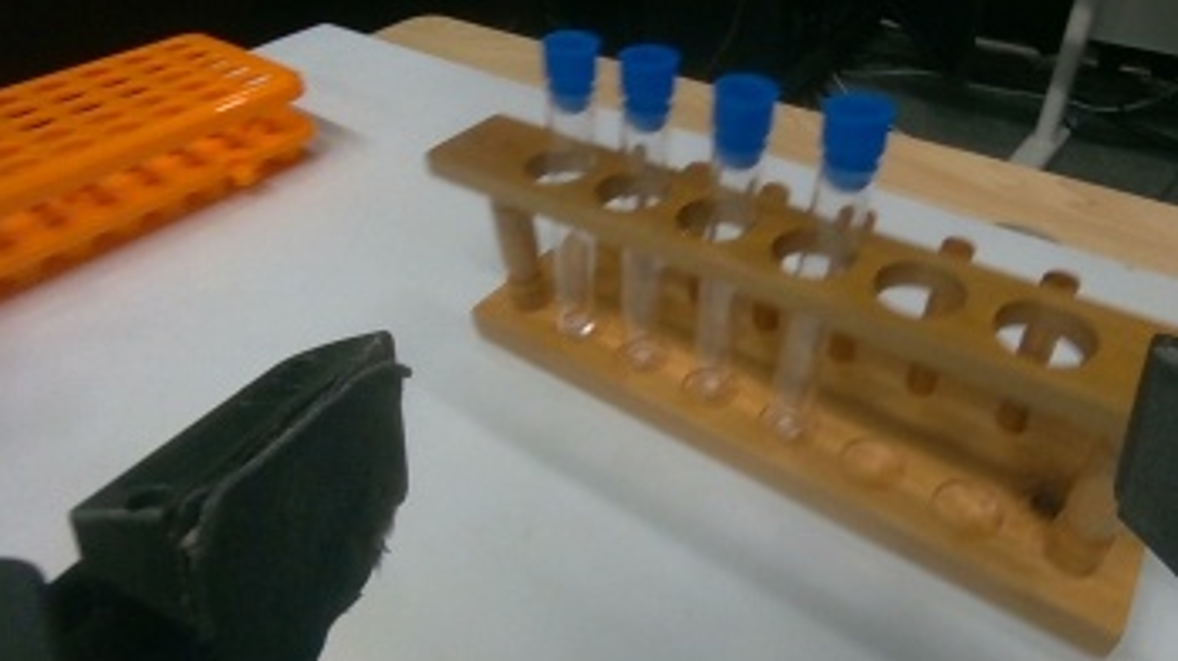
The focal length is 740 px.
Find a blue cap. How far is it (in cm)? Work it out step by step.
Location: (747, 92)
Edge pixels: (736, 167), (749, 77)
Size in pixels = √((749 − 736)² + (167 − 77)²) = 91 px
Real size ≈ 2.2 cm
Distance from the camera = focal length × real size ÷ size in pixels = 740 × 2.2 ÷ 91 = 17.9 cm
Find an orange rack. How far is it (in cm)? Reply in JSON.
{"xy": [126, 139], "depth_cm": 34.6}
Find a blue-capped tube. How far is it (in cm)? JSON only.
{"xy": [855, 109], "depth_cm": 16.9}
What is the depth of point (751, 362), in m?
0.265
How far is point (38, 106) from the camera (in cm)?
37.5
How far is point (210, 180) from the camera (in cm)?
37.7
